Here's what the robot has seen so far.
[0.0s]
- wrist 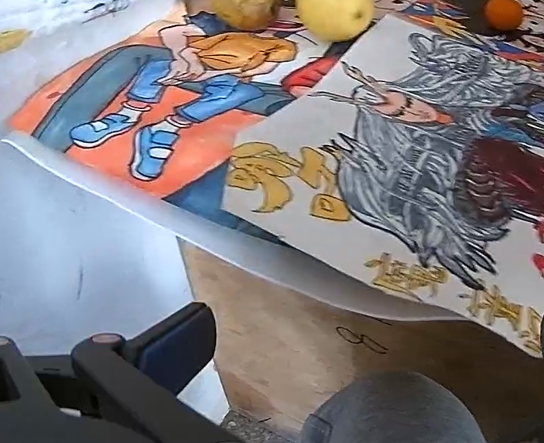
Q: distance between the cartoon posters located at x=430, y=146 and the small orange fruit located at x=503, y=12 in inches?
7.8 inches
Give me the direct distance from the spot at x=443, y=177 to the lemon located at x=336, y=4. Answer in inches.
6.2 inches
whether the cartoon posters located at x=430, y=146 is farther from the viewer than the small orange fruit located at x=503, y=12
no
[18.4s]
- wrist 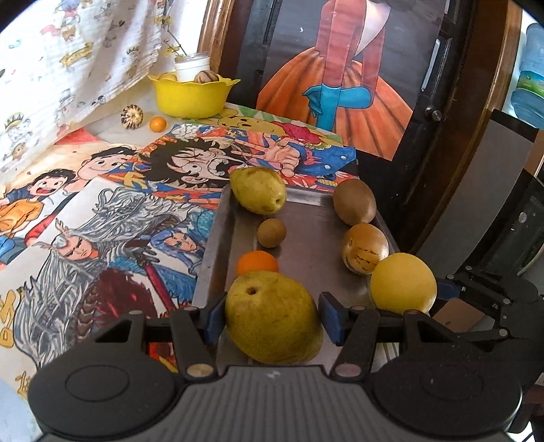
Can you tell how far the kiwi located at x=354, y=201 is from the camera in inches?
11.1 inches
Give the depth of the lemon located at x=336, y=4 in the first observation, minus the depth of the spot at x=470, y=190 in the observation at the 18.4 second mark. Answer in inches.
-11.3 inches
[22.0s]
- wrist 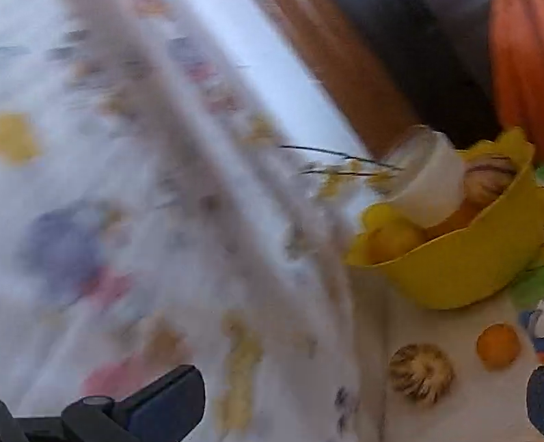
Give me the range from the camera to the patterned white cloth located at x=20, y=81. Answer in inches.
8.6 inches
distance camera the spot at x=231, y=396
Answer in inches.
8.8 inches
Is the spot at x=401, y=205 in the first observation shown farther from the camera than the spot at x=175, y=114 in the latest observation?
no
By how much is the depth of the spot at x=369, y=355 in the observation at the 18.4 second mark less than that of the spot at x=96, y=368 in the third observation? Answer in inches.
4.3 inches
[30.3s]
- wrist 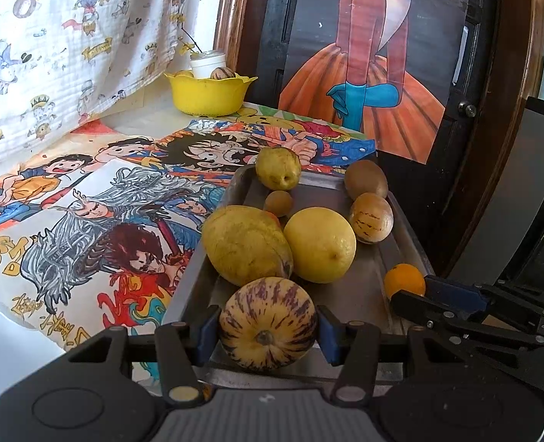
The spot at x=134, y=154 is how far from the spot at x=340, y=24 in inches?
31.7 inches
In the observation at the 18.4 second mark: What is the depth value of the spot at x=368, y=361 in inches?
2.5 inches
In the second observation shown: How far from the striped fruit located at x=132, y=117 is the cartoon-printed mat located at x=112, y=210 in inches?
11.6 inches
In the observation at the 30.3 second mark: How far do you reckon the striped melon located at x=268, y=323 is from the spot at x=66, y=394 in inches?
3.4 inches
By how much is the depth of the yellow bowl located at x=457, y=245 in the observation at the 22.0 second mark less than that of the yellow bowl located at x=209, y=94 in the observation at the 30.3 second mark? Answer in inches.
6.2 inches
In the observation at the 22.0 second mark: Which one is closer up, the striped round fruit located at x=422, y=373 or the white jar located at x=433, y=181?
the striped round fruit
